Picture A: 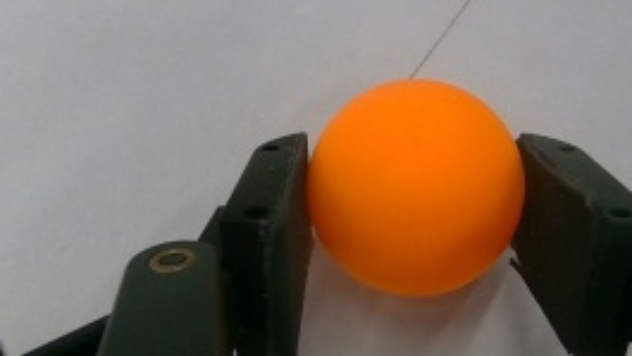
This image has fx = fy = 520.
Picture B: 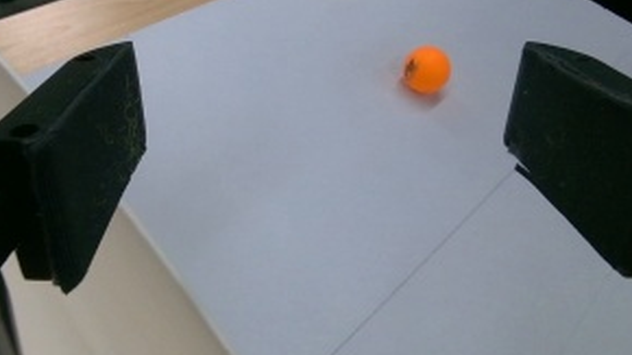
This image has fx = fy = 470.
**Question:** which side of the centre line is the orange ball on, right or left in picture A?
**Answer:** Right

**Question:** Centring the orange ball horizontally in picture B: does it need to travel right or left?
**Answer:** Left

